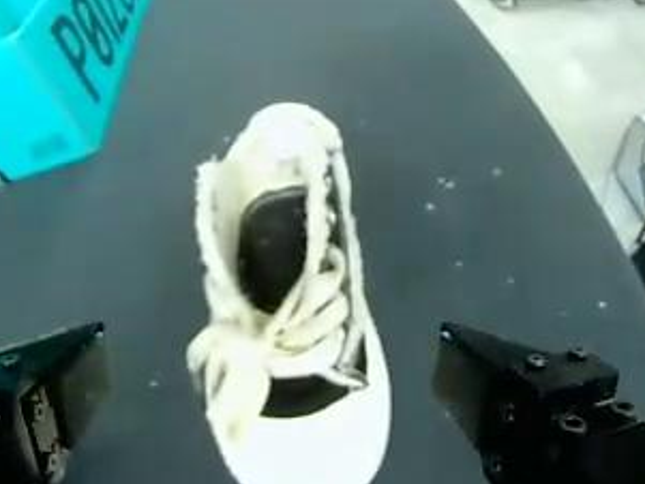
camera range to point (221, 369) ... 199 millimeters
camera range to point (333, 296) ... 201 millimeters
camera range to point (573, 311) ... 249 millimeters
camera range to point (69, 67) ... 373 millimeters
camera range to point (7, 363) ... 74 millimeters
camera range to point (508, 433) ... 79 millimeters
